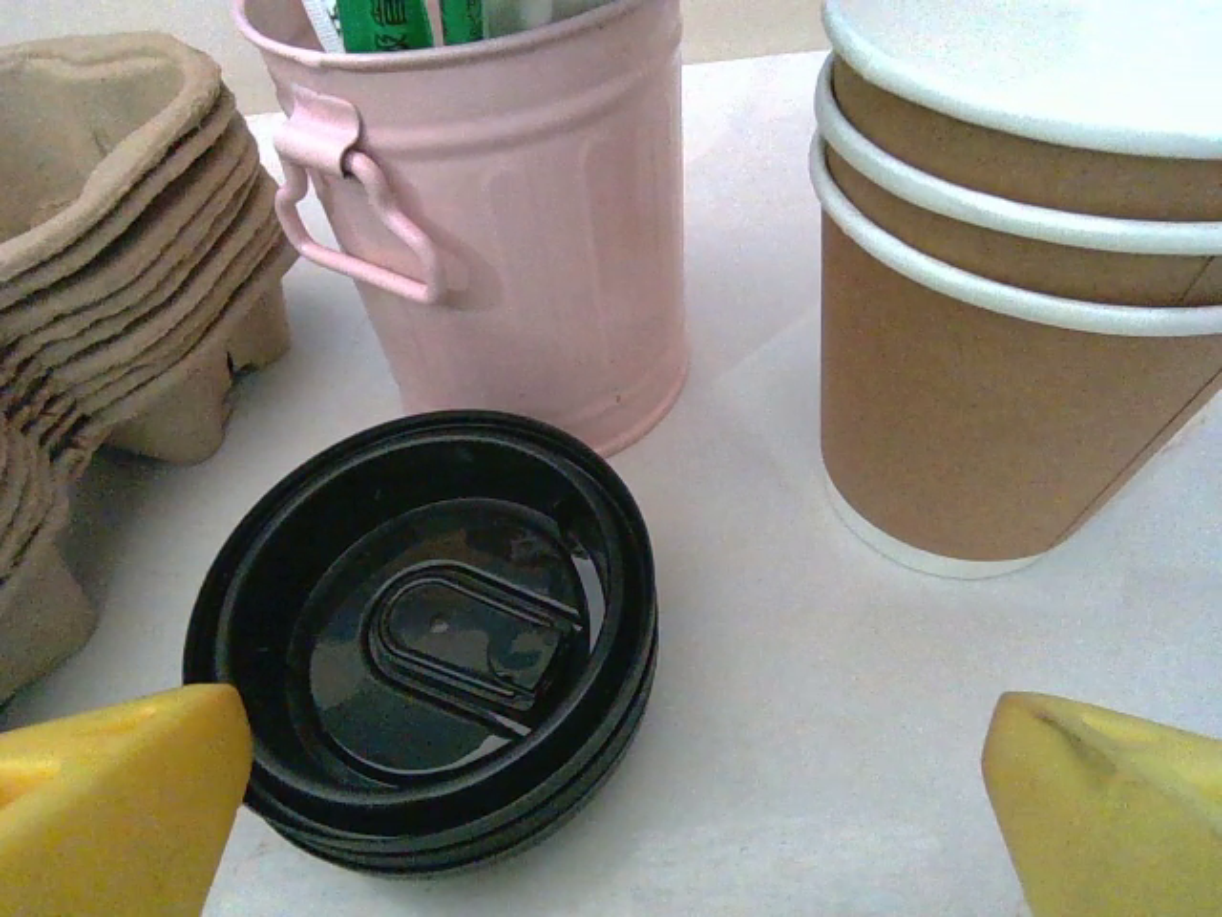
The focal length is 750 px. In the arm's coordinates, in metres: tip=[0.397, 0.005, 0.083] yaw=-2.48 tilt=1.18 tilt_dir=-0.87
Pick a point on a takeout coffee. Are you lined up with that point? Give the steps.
Takeout coffee: pixel (993, 421)
Where the gripper would land, going straight down: (646, 862)
Offset right in the picture ~ 0.066 m
Offset up in the picture ~ 0.055 m
Picture right, in the arm's axes = (cos(yaw), sin(yaw)) = (cos(-2.48), sin(-2.48)) = (-0.789, -0.614)
Picture up, in the arm's axes = (-sin(yaw), cos(yaw)) = (0.614, -0.789)
Move = offset right * picture right + offset up * picture up = 0.066 * (-0.789, -0.614) + 0.055 * (0.614, -0.789) = (-0.018, -0.084) m
Target = tip + move = (0.397, 0.005) + (-0.018, -0.084) = (0.379, -0.079) m
Length of the move = sqrt((-0.018)**2 + (-0.084)**2) = 0.086 m
Lined up (within 0.02 m)? 0.086 >= 0.02, so no
